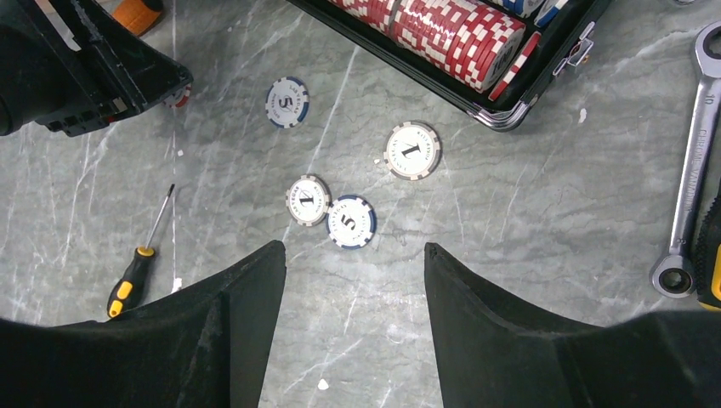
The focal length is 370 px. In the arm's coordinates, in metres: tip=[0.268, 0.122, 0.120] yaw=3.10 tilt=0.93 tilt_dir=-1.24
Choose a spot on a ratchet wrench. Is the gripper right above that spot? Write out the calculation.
Ratchet wrench: at (672, 272)
Spot straight below the gripper: (432, 225)
Offset right in the image ≈ 0.131 m
Offset up in the image ≈ -0.020 m
Image right, in the arm's axes = (cos(yaw), sin(yaw)) = (cos(3.10), sin(3.10)) = (-0.999, 0.042)
Image up, in the arm's axes = (-sin(yaw), cos(yaw)) = (-0.042, -0.999)
Move = offset right × image right + offset up × image up = 0.131 × (-0.999, 0.042) + (-0.020) × (-0.042, -0.999) = (-0.130, 0.025) m
New position = tip + move = (0.268, 0.122) + (-0.130, 0.025) = (0.138, 0.147) m
Distance to move = √((-0.130)² + 0.025²) = 0.132 m
Lined up (within 0.02 m)? 0.132 ≥ 0.02, so no
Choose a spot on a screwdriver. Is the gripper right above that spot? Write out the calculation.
Screwdriver: at (126, 295)
Spot straight below the gripper: (432, 225)
Offset right in the image ≈ -0.300 m
Offset up in the image ≈ -0.079 m
Image right, in the arm's axes = (cos(yaw), sin(yaw)) = (cos(3.10), sin(3.10)) = (-0.999, 0.042)
Image up, in the arm's axes = (-sin(yaw), cos(yaw)) = (-0.042, -0.999)
Move = offset right × image right + offset up × image up = -0.300 × (-0.999, 0.042) + (-0.079) × (-0.042, -0.999) = (0.303, 0.066) m
New position = tip + move = (0.268, 0.122) + (0.303, 0.066) = (0.571, 0.188) m
Distance to move = √(0.303² + 0.066²) = 0.310 m
Lined up (within 0.02 m)? 0.310 ≥ 0.02, so no
